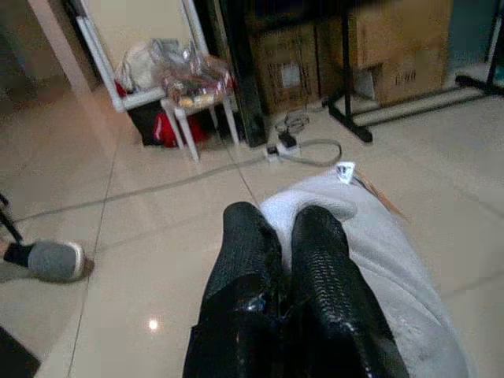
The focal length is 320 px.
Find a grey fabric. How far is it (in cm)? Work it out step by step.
Location: (51, 260)
Opposite edges: (28, 256), (75, 266)
Span in the image = √((75 - 28)² + (266 - 256)²) = 48 px
Physical span ≈ 14.8 cm
Depth = focal length · physical span / span in the image = 320 · 14.8 / 48 = 98.7 cm
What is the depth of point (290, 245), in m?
0.080
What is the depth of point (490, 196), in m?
0.874
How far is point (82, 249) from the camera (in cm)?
99.2
